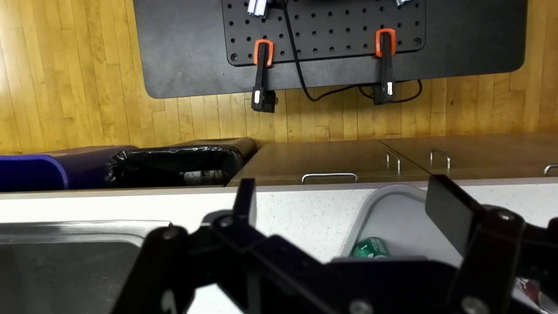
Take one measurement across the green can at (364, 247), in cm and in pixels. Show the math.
True size ≈ 5.1 cm
Edges: (353, 247), (386, 247)
Apparent size = 386 - 353 = 33 px
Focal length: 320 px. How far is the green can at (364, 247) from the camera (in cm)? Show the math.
Depth = focal length · true size / apparent size = 320 · 5.1 / 33 = 49.5 cm
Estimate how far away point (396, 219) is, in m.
0.493
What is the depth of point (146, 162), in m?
0.917
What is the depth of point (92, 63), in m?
1.463
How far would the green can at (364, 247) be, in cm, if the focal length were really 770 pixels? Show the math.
Depth = focal length · true size / apparent size = 770 · 5.1 / 33 = 119.0 cm
